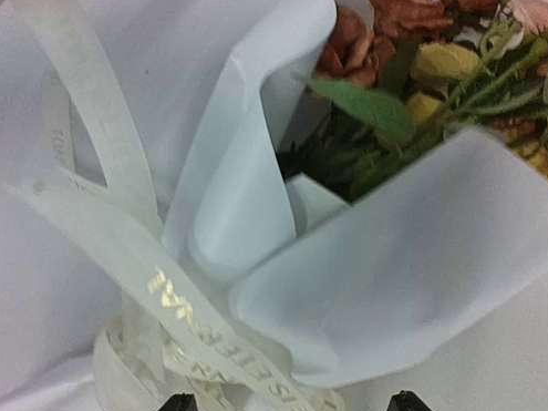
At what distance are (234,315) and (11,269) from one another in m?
0.235

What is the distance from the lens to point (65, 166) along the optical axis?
25.9cm

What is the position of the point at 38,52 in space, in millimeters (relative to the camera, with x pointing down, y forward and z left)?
(-156, 317, 240)

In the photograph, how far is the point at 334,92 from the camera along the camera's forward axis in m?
0.112

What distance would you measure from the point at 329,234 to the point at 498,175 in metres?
0.055

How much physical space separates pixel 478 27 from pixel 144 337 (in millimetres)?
256

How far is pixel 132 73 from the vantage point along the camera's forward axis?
274 mm

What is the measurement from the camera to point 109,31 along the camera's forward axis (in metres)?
0.296

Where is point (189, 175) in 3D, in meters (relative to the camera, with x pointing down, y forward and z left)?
(-0.013, 0.159, 0.036)

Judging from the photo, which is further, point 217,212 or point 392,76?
point 392,76

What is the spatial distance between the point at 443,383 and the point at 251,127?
16.4cm

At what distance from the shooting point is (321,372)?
0.409 ft

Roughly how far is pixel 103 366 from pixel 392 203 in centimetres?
13.3

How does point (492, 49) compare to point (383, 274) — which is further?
point (492, 49)

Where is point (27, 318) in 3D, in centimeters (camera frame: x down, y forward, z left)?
(8.4, 24.1, 19.0)

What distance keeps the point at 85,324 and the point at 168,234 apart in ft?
0.422

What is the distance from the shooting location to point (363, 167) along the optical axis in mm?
148

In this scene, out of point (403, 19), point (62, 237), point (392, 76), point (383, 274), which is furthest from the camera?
point (62, 237)

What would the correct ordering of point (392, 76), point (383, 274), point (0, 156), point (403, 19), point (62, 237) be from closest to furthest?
point (383, 274)
point (392, 76)
point (403, 19)
point (62, 237)
point (0, 156)

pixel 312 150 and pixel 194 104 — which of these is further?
pixel 194 104

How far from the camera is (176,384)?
0.146m

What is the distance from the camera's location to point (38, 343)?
0.767ft

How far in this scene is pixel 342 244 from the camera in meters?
0.117
